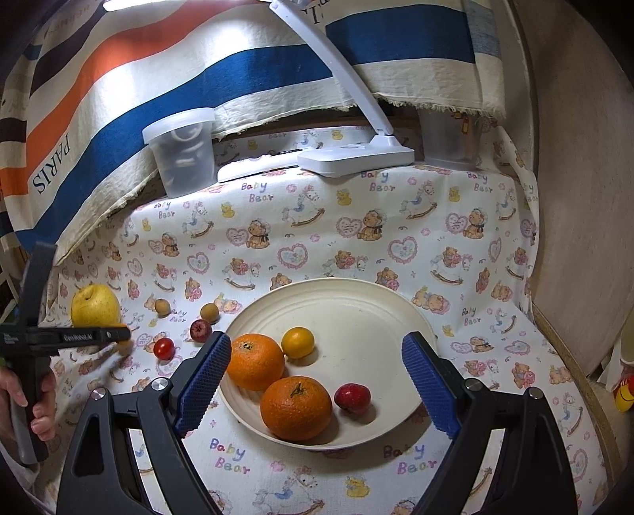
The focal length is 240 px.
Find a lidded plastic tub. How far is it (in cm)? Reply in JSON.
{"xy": [182, 152], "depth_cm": 24.7}
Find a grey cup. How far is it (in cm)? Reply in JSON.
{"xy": [450, 138], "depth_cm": 23.3}
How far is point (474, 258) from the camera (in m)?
0.253
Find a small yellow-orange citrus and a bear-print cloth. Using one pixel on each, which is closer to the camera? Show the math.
Small yellow-orange citrus: at (298, 342), depth: about 20.6 cm
Bear-print cloth: at (317, 237), depth: about 28.2 cm
Compare the depths: 20.6 < 28.2
Closer: small yellow-orange citrus
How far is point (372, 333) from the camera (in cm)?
23.0
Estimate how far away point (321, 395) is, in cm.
14.7
